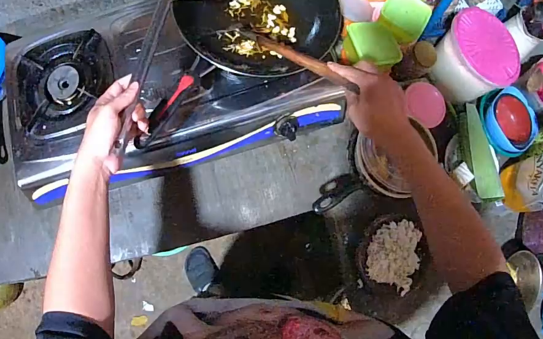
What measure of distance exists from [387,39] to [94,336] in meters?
0.762

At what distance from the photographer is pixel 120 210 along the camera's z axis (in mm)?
748

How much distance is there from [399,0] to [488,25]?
0.235m

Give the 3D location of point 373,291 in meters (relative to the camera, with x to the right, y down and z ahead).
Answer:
(0.224, 0.268, 0.778)

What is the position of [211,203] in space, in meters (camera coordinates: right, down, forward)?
(-0.126, 0.071, 0.785)

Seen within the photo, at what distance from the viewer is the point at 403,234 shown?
798 millimetres

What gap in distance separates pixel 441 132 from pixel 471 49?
22.0 centimetres

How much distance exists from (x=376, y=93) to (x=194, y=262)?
1.087 meters

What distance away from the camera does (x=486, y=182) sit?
0.824 meters

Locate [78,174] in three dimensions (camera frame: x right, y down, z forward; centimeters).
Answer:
(-22.9, 0.9, 40.8)

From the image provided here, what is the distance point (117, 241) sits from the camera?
2.410 feet

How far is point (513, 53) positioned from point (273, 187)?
2.215 feet

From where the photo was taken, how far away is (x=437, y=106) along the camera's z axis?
0.822m

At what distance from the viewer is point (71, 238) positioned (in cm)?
38.2

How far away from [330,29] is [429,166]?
13.91 inches

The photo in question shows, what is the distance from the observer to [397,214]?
0.804m

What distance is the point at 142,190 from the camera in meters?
0.762

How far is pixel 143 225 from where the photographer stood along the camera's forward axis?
2.455 feet
